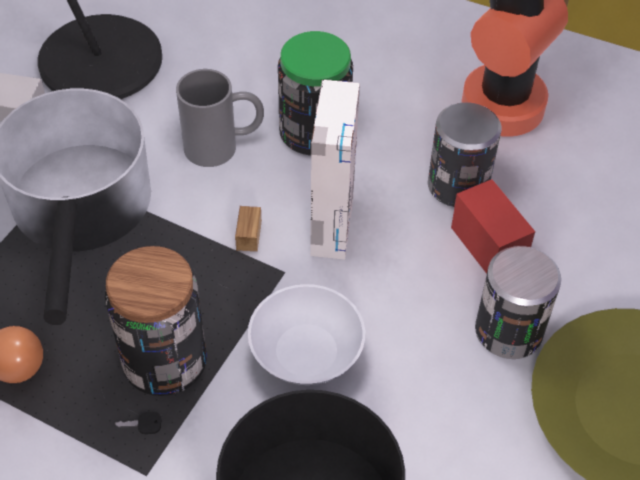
Operator: Work out how much farther the pot near (73, 163) lies from the camera than the surface at (522, 315) does.
Robot: 22.7 cm
Operator: Check if the can near (517, 302) is closer to camera than the jar near (305, 82). Reply YES or NO.
Robot: YES
Operator: Give the 3D distance separating the surface at (169, 293) and the jar near (305, 82).
Robot: 33.9 cm
Operator: Tell me the distance from the viewpoint to the bowl near (306, 334).
Robot: 115.0 cm
Operator: What depth would a depth sensor at the camera report for the surface at (147, 308)?
Robot: 99.0 cm
Operator: Distance, the surface at (455, 121) to the can near (517, 302)?
Robot: 24.8 cm
